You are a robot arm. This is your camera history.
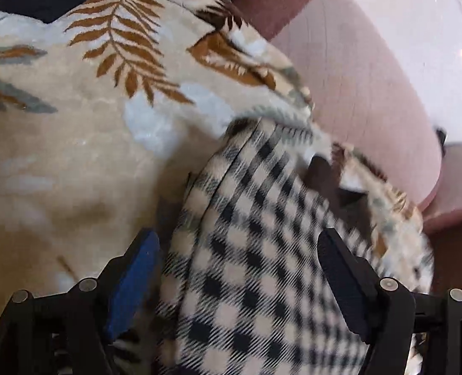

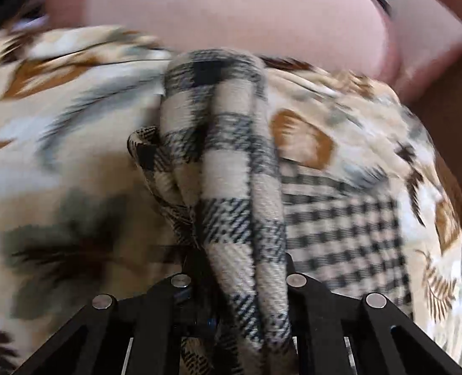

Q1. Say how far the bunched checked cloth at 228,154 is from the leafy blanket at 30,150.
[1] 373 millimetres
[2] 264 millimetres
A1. 2

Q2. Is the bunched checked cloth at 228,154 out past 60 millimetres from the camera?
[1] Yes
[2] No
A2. 1

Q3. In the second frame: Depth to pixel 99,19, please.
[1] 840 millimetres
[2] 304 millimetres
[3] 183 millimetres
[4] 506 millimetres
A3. 2

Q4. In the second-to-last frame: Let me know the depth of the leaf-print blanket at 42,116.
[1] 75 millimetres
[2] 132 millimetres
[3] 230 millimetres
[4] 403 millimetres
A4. 2

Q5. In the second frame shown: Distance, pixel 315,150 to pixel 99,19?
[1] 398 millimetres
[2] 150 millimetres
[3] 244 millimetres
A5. 1

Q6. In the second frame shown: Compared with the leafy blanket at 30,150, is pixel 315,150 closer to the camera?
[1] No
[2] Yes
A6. 1

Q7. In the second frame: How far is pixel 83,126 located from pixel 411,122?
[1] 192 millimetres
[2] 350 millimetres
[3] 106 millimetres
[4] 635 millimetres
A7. 4

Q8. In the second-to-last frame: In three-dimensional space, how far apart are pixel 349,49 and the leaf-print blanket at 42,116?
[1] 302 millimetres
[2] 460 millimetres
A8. 2

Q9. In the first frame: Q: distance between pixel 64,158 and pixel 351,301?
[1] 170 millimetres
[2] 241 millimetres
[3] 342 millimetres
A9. 1

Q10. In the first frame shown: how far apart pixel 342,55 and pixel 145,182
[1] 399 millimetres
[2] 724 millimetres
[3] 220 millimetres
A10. 1

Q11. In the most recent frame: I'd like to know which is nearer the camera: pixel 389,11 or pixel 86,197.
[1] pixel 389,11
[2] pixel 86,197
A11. 2

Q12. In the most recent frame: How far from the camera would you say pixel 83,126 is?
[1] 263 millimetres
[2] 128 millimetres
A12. 1

